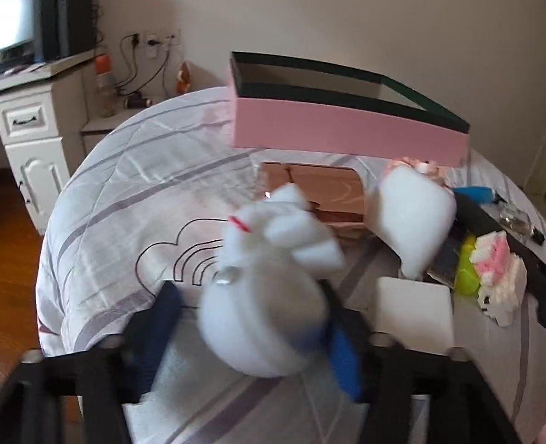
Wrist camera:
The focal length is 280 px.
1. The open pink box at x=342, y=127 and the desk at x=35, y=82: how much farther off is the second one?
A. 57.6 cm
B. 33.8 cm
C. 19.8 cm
B
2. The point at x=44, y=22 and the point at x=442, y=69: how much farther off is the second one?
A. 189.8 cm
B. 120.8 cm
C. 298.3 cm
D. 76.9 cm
D
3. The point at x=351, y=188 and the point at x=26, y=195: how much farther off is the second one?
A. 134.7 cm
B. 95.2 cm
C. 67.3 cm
C
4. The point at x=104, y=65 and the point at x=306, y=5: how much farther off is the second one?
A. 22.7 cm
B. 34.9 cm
A
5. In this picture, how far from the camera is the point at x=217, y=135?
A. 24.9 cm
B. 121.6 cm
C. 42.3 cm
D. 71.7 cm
A
